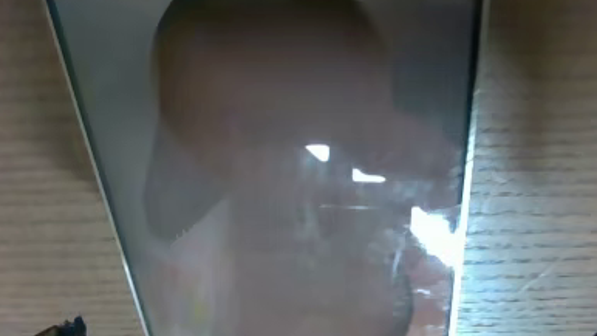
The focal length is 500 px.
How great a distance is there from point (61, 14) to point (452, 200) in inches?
3.23

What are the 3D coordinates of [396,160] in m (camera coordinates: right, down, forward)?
(0.020, -0.002, 0.100)

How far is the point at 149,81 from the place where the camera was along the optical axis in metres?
0.097

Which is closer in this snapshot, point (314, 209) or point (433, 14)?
point (433, 14)

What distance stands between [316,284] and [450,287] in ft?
0.104

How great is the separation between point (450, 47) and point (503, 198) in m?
0.044

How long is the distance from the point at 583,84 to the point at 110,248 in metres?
0.117

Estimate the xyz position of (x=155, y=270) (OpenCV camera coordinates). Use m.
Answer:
(-0.033, 0.024, 0.119)

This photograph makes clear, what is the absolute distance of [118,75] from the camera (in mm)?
97

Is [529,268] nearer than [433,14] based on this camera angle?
No

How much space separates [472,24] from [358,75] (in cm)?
2.2

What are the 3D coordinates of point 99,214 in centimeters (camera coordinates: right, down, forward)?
(-4.7, 1.1, 12.5)

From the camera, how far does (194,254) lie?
0.379ft

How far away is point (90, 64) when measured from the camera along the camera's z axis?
3.80 inches

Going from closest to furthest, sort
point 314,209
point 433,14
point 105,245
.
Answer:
point 433,14 → point 314,209 → point 105,245

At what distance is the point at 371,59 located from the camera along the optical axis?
3.58 inches

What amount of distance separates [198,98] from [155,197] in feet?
0.083

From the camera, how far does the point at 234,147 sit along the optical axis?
0.102 metres

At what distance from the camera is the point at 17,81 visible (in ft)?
0.365

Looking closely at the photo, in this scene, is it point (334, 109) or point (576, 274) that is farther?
point (576, 274)

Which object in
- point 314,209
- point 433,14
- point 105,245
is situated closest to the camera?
point 433,14

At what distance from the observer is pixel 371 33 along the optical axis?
0.291ft

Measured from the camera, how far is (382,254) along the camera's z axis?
111mm
